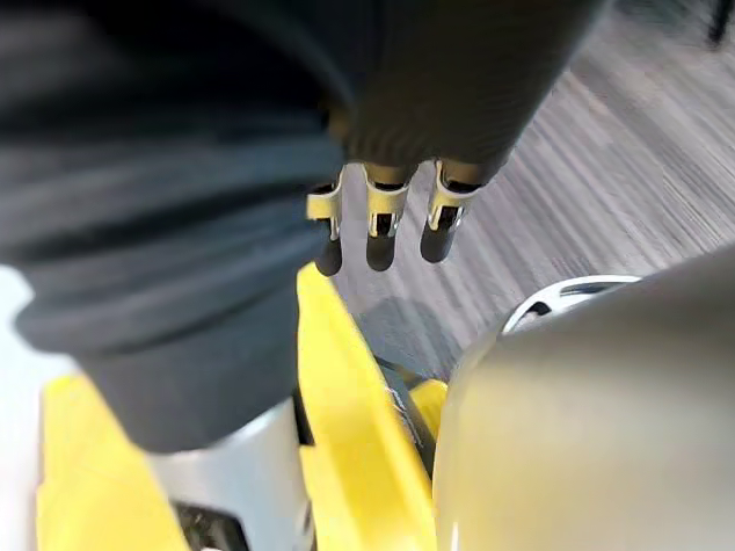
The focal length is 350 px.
(1) Is the spot at pixel (533,536) set back farther from the camera than the spot at pixel (695,528)?
Solution: Yes.
(2) Is the spot at pixel (485,510) set back farther from the camera than the spot at pixel (434,356)?
Solution: No.
(3) Is the spot at pixel (204,64) set back farther from the camera than the spot at pixel (523,452)?
Solution: No.
(4) What's the distance between the spot at pixel (204,64) and the spot at pixel (434,356)? Roughly is fine. Spell it out.
Solution: Sixty centimetres.
(5) How far back from the lens is the spot at pixel (373,120)? Roughly is fine. Spell it out.
Solution: Six centimetres.
(6) So how far is the spot at pixel (373,120) from the spot at pixel (695,528)? Roughly is fine. Spell it out.
Solution: Eleven centimetres.
